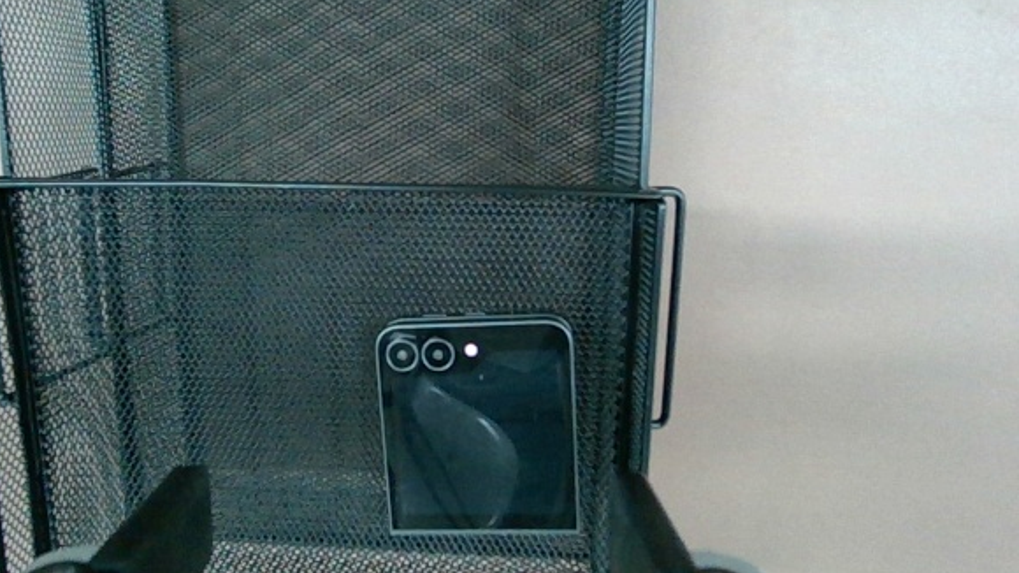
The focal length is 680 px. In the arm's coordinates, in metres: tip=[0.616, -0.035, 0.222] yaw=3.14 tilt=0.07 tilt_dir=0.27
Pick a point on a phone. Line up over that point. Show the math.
Phone: at (475, 387)
Where the gripper would land: (445, 374)
Offset right in the picture ~ 0.011 m
Offset up in the picture ~ -0.005 m
Picture right, in the arm's axes = (cos(yaw), sin(yaw)) = (cos(3.14), sin(3.14)) = (-1.000, 0.002)
Picture up, in the arm's axes = (-sin(yaw), cos(yaw)) = (-0.002, -1.000)
Move = offset right * picture right + offset up * picture up = 0.011 * (-1.000, 0.002) + (-0.005) * (-0.002, -1.000) = (-0.011, 0.005) m
Goal = tip + move = (0.616, -0.035) + (-0.011, 0.005) = (0.605, -0.030) m
Length of the move = sqrt((-0.011)**2 + 0.005**2) = 0.012 m
Lined up already (within 0.02 m)? 0.012 < 0.02, so yes
